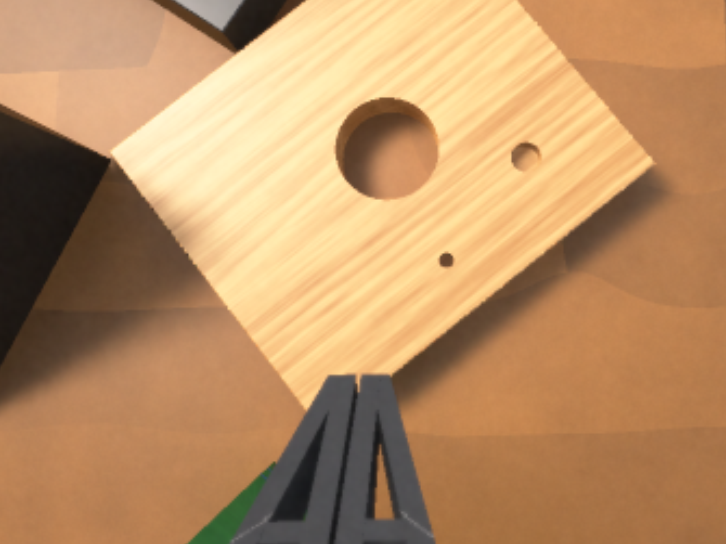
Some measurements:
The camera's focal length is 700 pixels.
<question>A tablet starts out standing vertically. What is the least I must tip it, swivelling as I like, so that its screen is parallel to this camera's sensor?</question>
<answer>83°</answer>
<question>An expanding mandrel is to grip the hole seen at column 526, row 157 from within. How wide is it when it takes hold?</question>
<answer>11mm</answer>
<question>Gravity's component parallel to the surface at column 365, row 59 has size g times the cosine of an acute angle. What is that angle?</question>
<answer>90°</answer>
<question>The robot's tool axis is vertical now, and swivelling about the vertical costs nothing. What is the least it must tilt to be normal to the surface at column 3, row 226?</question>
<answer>90°</answer>
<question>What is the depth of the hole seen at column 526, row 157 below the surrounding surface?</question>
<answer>7mm</answer>
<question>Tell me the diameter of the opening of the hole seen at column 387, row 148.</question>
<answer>36mm</answer>
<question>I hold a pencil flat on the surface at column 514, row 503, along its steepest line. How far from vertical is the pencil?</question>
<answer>90°</answer>
